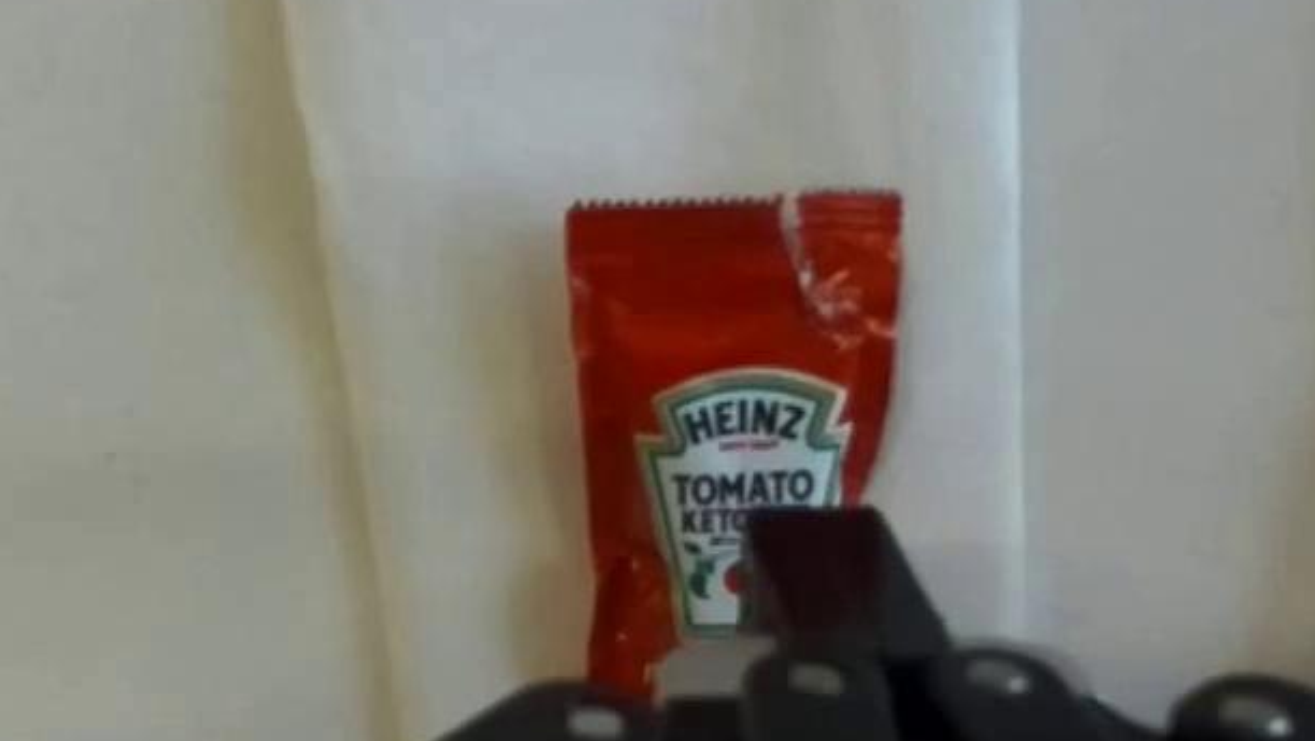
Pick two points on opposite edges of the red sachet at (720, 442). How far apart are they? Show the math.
Real size ≈ 3.6 cm
Endpoints: (581, 449), (882, 434)
Size in pixels = √((882 - 581)² + (449 - 434)²) = 301 px
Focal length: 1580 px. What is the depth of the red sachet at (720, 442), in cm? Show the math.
Depth = focal length · real size / size in pixels = 1580 · 3.6 / 301 = 18.9 cm
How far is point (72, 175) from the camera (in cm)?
18.6
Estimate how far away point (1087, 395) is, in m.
0.192
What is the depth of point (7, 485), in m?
0.200
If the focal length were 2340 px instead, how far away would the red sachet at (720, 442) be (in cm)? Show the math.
Depth = focal length · real size / size in pixels = 2340 · 3.6 / 301 = 28.0 cm
